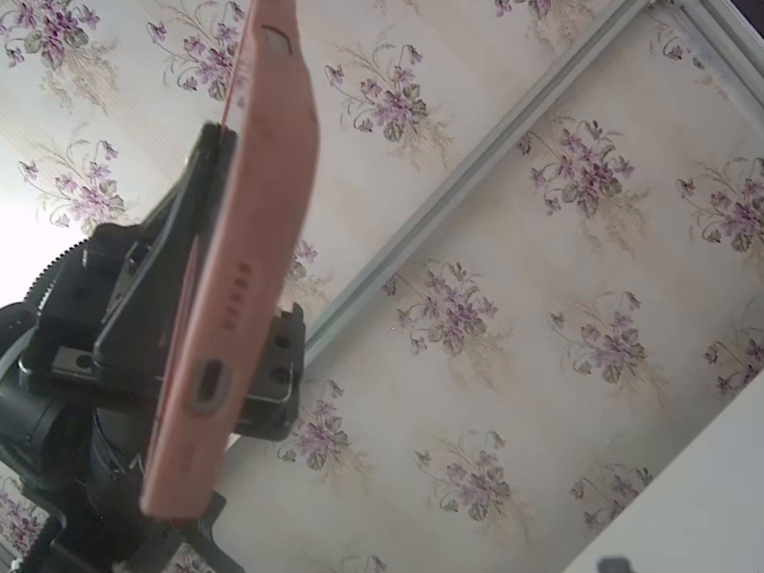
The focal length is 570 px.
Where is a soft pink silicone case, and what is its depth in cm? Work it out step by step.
Position in the image: (189, 429)
Edges: (208, 243), (291, 262)
Span in the image = sqrt((291 - 208)**2 + (262 - 243)**2) = 85 px
Actual span ~ 1.2 cm
Depth = focal length * actual span / span in the image = 570 * 1.2 / 85 = 8.0 cm
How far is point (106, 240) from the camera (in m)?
0.234
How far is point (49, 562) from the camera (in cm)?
29.0
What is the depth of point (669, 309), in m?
0.706
